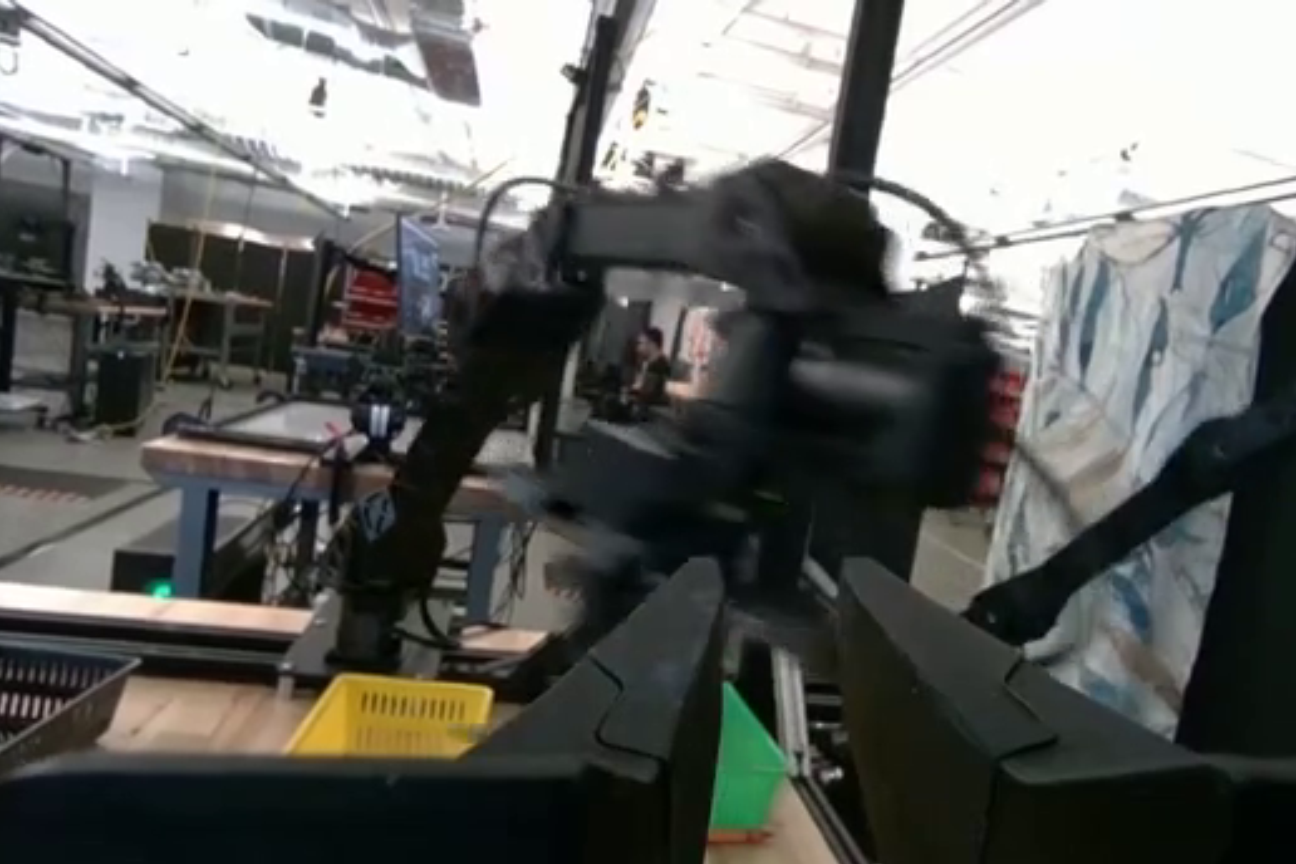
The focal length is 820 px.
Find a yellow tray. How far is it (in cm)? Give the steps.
Pixel: (383, 717)
Edge pixels: (310, 715), (489, 719)
Size in pixels = √((489 − 310)² + (719 − 715)²) = 179 px
Actual size ≈ 12.3 cm
Distance from the camera = focal length × actual size ÷ size in pixels = 820 × 12.3 ÷ 179 = 56.3 cm
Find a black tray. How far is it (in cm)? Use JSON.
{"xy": [8, 704], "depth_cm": 56.2}
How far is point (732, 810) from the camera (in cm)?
57.3
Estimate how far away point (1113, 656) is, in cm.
210.3
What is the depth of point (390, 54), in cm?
481.4
